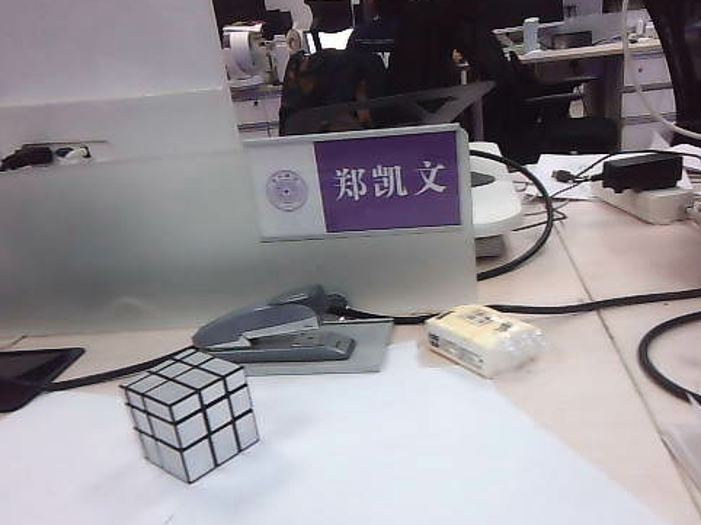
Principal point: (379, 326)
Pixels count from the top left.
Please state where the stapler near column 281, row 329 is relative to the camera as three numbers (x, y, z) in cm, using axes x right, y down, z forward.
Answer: (-8.1, 0.2, 54.9)
